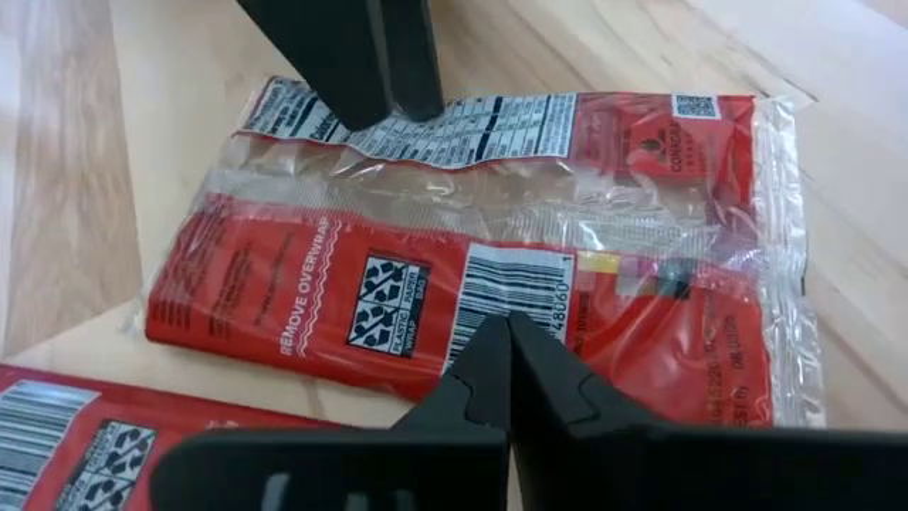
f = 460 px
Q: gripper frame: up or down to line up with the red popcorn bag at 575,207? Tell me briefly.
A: Move up.
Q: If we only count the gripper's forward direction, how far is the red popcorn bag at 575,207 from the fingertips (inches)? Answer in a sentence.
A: Measured along the approach axis, the fingertips are short of the red popcorn bag at 575,207 by 0.8 inches.
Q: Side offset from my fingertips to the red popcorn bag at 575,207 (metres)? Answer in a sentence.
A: The TCP must translate sideways to align with the red popcorn bag at 575,207, by 0.020 metres right.
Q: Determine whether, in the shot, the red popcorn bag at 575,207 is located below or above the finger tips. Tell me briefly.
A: In the shot, the red popcorn bag at 575,207 is above the finger tips.
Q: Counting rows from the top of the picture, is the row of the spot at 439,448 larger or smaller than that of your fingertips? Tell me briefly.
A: The row number is larger for the spot at 439,448.
